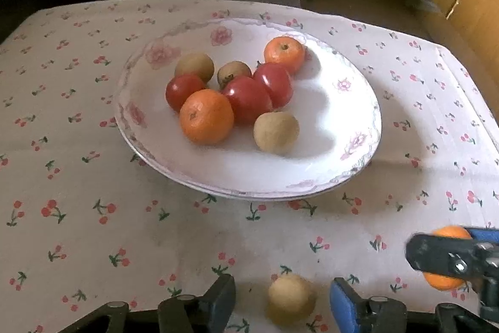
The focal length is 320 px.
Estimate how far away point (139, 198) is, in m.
0.182
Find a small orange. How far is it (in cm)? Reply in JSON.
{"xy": [206, 115], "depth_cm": 18.2}
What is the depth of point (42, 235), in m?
0.153
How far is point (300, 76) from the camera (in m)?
0.254
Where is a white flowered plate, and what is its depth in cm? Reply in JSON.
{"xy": [334, 106], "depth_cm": 24.3}
